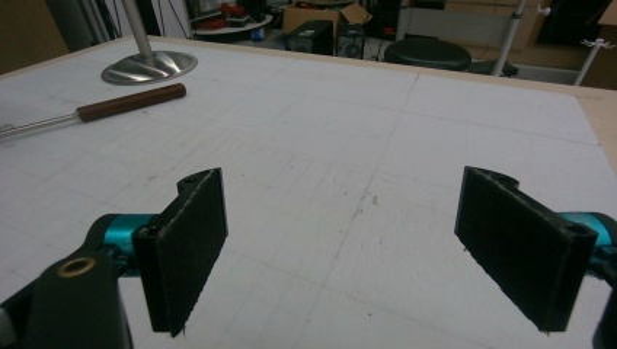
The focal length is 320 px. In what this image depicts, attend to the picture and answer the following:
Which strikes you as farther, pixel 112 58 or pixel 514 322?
pixel 112 58

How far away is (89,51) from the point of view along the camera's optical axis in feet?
1.985

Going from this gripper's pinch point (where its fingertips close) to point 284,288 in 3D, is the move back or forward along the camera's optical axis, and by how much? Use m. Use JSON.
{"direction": "forward", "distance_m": 0.082}

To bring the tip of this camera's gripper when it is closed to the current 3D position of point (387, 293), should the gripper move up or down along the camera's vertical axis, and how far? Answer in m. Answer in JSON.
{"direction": "down", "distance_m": 0.065}

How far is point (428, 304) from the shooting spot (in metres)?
0.184

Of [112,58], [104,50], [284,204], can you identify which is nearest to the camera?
[284,204]

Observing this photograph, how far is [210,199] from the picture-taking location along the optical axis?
0.295 feet

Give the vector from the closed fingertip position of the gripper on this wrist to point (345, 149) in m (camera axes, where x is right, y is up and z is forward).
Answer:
(0.028, 0.031, 0.201)

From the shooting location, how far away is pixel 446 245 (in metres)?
0.217

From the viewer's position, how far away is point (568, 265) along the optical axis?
0.063 meters

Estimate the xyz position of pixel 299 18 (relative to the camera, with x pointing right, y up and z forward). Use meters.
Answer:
(-0.080, 1.312, 2.654)

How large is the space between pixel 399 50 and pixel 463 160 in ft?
3.436

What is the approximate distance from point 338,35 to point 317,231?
1.862m

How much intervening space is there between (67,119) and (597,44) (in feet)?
5.943

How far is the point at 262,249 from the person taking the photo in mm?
218

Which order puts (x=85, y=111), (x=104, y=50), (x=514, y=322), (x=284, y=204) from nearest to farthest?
(x=514, y=322), (x=284, y=204), (x=85, y=111), (x=104, y=50)

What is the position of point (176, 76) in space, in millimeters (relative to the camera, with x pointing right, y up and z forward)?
(-201, 149, 481)

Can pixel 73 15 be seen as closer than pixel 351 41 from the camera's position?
No

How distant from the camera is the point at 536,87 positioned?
429 millimetres

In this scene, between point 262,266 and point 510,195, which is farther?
point 262,266

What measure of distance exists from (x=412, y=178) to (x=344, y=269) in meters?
0.115

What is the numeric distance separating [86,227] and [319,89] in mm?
307

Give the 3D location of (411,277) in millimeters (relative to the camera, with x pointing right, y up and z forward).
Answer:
(64, -65, 198)

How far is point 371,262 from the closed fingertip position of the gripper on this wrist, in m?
0.113

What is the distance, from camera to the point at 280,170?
287 mm

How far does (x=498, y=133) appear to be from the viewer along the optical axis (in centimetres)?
33.2

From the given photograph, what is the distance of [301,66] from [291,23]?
8.198 ft
